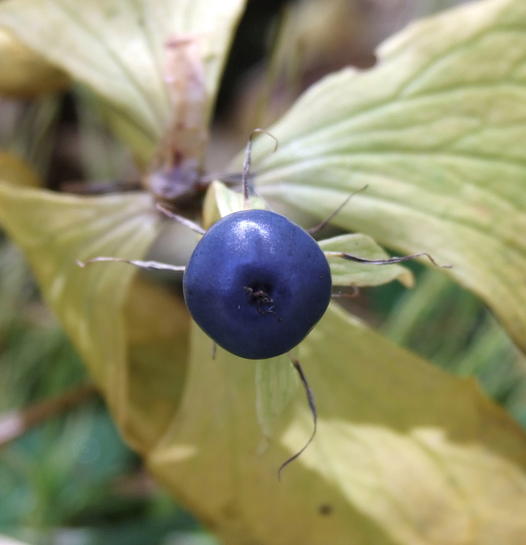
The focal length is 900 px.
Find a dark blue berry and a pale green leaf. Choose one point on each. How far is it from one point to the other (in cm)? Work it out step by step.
Dark blue berry: at (257, 284), depth ≈ 6.2 cm
Pale green leaf: at (362, 269), depth ≈ 7.1 cm
Gap in the image plane ≈ 0.8 cm
Depth gap = 7.1 - 6.2 = 0.9 cm
Straight-line distance = sqrt(gap in the image plane^2 + depth gap^2) = sqrt(0.8^2 + 0.9^2) = 1.2 cm
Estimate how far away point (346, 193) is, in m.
0.089
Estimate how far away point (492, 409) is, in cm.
9.3
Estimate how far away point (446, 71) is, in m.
0.088
